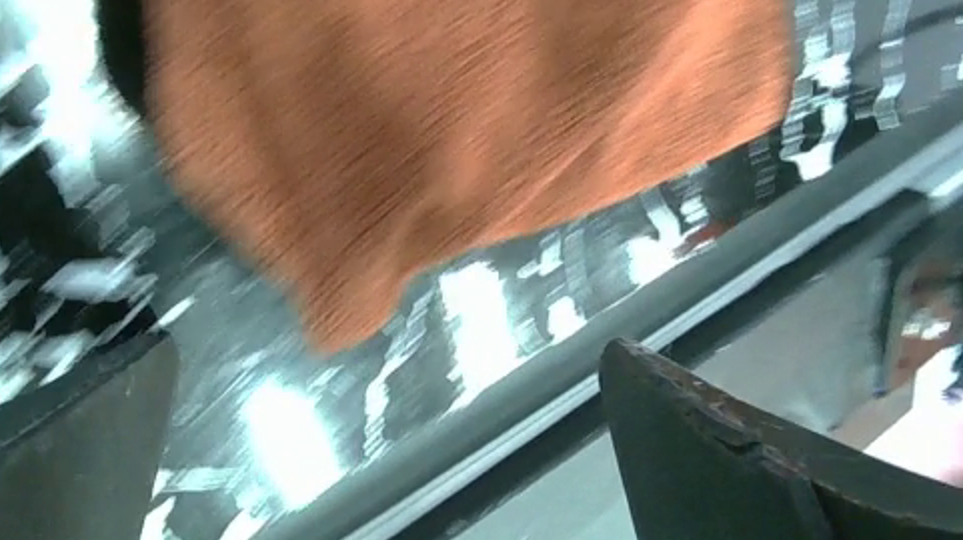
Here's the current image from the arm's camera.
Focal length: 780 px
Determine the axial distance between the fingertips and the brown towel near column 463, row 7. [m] Approximately 0.038m.
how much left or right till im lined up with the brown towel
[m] Right: 0.013m.
